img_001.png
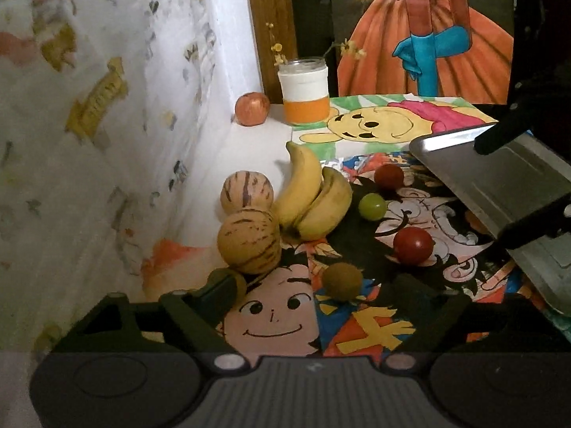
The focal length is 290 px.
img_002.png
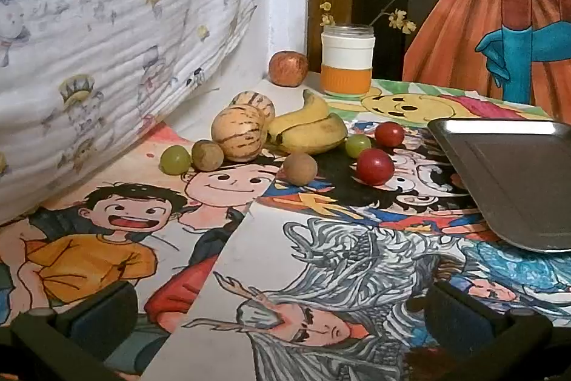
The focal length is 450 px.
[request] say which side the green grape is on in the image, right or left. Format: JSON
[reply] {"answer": "left"}
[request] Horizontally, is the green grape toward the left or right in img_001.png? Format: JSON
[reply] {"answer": "right"}
